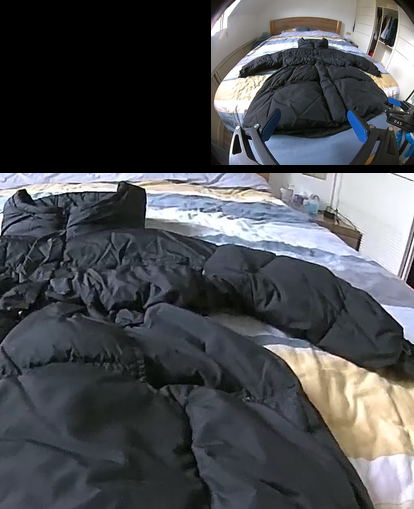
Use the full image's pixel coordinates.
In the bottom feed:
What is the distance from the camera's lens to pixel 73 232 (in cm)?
62.8

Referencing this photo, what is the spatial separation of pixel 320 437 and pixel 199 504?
5.16 inches

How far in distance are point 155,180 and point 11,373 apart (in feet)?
4.868

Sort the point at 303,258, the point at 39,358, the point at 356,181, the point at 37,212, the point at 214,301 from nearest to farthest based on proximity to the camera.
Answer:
the point at 39,358 < the point at 214,301 < the point at 37,212 < the point at 303,258 < the point at 356,181

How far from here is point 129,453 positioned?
18.0 centimetres

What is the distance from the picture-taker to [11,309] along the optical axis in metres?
0.365

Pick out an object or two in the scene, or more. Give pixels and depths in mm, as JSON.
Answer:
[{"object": "long black puffer coat", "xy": [79, 416], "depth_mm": 197}]

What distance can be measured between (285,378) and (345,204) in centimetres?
215.0

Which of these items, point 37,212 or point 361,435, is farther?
point 37,212

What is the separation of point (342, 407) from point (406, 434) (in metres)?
0.090

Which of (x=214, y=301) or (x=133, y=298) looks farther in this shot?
(x=214, y=301)

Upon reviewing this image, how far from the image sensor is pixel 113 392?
23.0cm

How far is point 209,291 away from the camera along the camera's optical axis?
0.448 metres

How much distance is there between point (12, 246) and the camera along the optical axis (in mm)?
551

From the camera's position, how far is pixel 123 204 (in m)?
0.703

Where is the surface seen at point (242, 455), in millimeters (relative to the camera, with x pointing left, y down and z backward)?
(-22, 63, -200)

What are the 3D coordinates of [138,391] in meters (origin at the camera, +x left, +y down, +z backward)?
(0.046, 0.034, -0.242)

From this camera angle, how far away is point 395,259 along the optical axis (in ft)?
5.529
